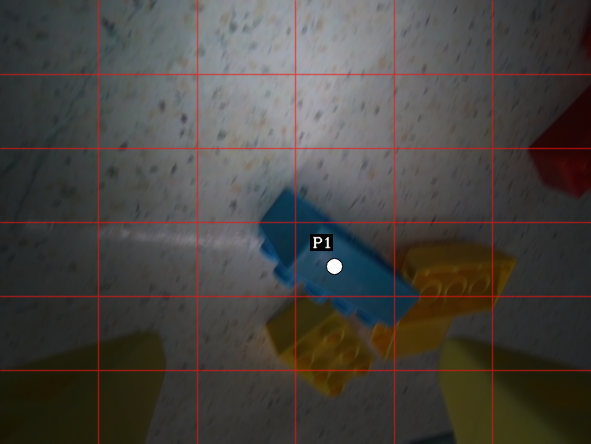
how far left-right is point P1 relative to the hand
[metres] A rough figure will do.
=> 0.01m right.
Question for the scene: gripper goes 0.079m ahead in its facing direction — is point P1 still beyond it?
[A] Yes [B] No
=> B
